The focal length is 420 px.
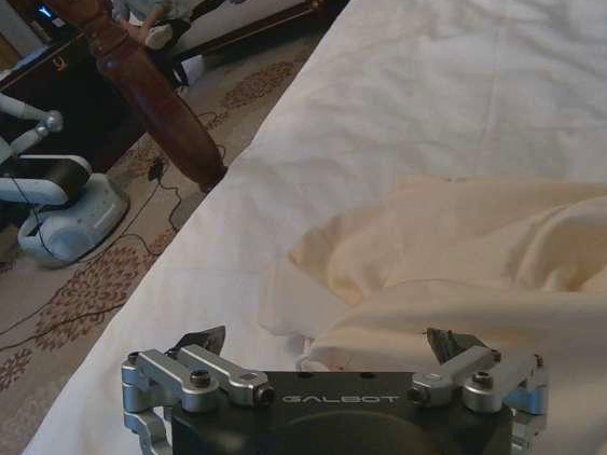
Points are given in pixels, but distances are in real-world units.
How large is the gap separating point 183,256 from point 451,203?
37.5 cm

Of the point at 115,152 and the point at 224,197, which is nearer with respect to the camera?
the point at 224,197

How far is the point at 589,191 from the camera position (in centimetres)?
28.4

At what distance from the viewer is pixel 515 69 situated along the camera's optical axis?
1.721 feet

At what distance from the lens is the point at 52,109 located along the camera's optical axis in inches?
111.66

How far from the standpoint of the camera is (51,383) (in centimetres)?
155.4

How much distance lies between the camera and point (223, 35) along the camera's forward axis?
319.8cm

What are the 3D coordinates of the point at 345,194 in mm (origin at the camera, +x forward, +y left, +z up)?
(508, -50, 39)

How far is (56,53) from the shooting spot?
2.742 m

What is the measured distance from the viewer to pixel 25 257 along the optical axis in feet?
8.348

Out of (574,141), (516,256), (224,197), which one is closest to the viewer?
(516,256)

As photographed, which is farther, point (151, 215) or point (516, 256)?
point (151, 215)

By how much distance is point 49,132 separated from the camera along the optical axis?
2.312 meters

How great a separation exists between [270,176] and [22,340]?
182.3 centimetres

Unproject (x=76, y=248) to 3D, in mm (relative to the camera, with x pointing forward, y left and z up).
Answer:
(2115, 1142, -107)

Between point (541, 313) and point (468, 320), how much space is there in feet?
0.124

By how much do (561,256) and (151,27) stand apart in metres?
3.428

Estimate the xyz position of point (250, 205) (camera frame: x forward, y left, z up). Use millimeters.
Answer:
(573, 71, 29)

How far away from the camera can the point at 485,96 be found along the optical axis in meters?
0.519

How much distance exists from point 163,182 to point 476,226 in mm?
2328

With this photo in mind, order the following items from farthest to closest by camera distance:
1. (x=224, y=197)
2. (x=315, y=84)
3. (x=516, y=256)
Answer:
(x=315, y=84)
(x=224, y=197)
(x=516, y=256)

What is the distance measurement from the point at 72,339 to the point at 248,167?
4.719ft

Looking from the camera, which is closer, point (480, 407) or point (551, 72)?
point (480, 407)
